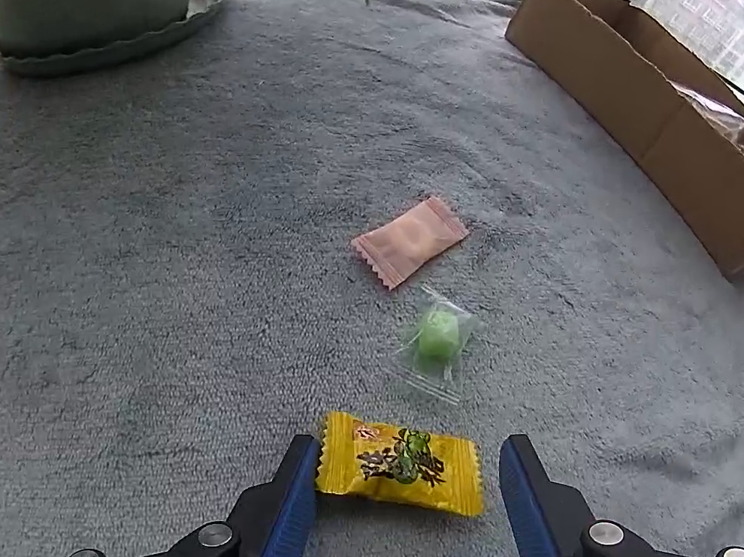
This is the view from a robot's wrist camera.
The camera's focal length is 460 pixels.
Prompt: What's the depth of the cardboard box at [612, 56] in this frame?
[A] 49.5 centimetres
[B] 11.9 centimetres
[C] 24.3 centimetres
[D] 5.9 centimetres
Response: C

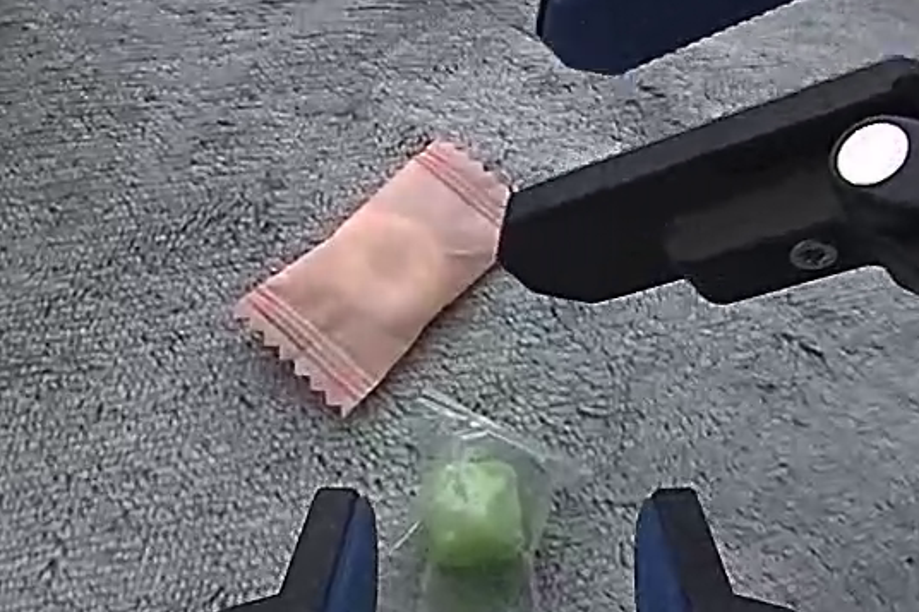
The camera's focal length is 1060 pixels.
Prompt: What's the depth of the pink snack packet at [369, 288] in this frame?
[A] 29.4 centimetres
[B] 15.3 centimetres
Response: B

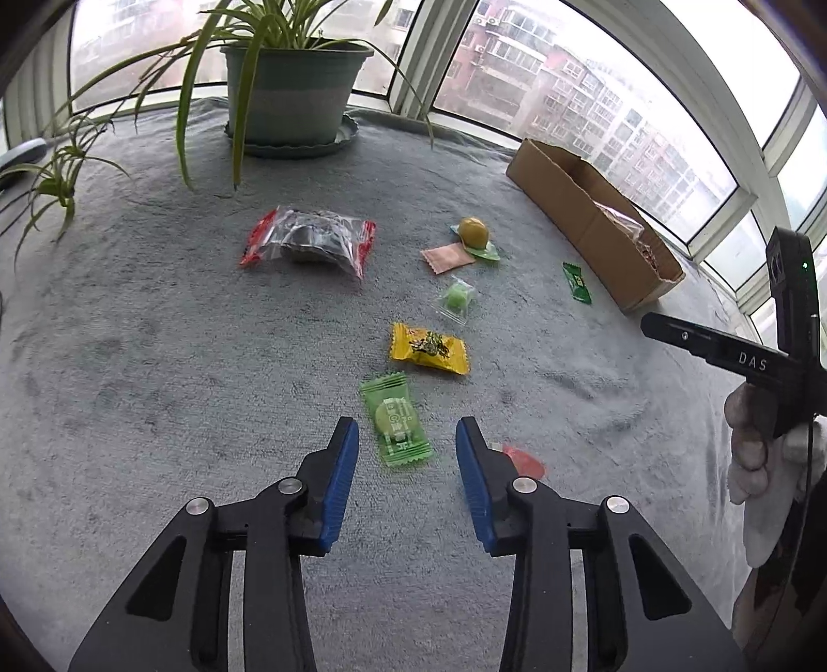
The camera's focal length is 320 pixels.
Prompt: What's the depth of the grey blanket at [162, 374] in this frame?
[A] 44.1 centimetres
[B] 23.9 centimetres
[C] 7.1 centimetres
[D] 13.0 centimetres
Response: D

